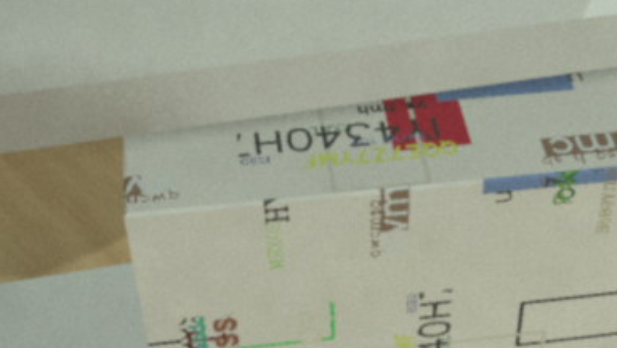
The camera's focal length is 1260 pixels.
The camera sees the box seen at x=451, y=339 at a depth of 33.8 centimetres.
From the look of it, the surface at x=585, y=347 is 34.7 centimetres from the camera.
Checking the surface at x=329, y=172 against the surface at x=40, y=156, the one with less depth is the surface at x=329, y=172.
Between the surface at x=606, y=85 and the surface at x=69, y=165, the one lying at greater depth is the surface at x=69, y=165.
